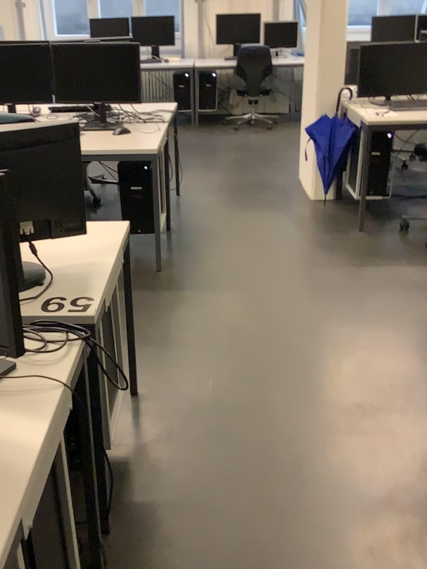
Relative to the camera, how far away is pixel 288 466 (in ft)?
7.69

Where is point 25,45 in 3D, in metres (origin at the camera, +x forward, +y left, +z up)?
(4.12, 1.17, 1.49)

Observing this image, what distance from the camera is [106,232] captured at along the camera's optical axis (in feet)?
7.74

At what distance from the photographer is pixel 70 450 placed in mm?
1764

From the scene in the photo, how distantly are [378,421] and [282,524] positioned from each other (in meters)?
0.66

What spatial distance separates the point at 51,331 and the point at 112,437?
92 centimetres

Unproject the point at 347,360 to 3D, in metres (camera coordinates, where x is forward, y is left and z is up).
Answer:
(3.01, -0.58, -0.33)

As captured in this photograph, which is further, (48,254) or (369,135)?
(369,135)

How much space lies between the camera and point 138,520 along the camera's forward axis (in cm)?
211

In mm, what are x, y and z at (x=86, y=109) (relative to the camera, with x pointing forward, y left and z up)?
(4212, 797, 1099)

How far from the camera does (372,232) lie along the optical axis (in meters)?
4.60

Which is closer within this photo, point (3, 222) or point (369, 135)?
point (3, 222)

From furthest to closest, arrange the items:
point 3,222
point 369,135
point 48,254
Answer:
point 369,135 > point 48,254 > point 3,222

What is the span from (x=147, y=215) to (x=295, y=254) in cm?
93

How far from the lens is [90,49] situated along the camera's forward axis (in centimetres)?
413

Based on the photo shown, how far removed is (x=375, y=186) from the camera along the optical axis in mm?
4778

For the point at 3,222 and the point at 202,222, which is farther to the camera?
the point at 202,222

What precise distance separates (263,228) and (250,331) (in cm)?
154

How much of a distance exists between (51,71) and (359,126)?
2.13m

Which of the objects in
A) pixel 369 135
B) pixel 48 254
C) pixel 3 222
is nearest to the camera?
pixel 3 222

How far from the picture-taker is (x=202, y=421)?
2594 mm

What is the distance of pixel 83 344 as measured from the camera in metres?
1.76

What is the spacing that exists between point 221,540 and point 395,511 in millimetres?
544
